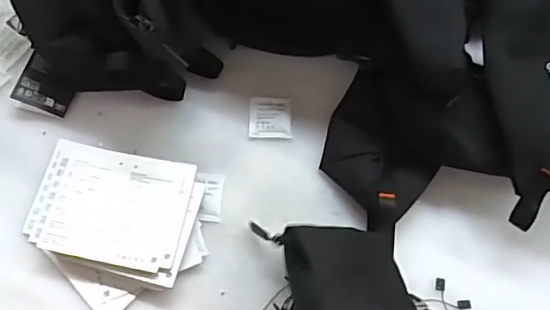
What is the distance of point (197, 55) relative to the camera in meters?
0.48

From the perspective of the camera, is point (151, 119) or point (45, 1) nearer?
point (45, 1)

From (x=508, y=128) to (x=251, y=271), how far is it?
0.24m

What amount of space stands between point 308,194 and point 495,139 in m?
0.16

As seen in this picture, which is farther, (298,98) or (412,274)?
(298,98)

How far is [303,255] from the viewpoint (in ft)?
1.26

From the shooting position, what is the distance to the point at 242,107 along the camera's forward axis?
0.49m

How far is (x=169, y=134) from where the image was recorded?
1.554 feet

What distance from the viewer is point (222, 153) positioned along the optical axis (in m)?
0.47

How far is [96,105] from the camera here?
48.4 centimetres

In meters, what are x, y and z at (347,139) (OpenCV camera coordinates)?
(0.064, -0.014, 0.456)

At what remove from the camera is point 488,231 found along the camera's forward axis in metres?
0.46

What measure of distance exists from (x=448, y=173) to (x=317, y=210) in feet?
0.47

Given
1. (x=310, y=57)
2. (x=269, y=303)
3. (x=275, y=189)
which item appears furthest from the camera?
(x=310, y=57)

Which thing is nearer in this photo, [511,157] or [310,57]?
[511,157]

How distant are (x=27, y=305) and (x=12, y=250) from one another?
49 millimetres

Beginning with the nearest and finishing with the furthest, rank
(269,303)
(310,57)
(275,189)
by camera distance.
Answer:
1. (269,303)
2. (275,189)
3. (310,57)

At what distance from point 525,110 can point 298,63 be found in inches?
8.14

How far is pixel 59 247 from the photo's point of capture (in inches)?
15.91

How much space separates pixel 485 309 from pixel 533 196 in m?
0.10

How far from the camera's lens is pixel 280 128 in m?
0.48

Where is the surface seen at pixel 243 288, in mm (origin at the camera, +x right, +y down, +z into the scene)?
(-26, 111, 420)

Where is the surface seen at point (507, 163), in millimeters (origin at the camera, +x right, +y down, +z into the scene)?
(190, 7, 423)
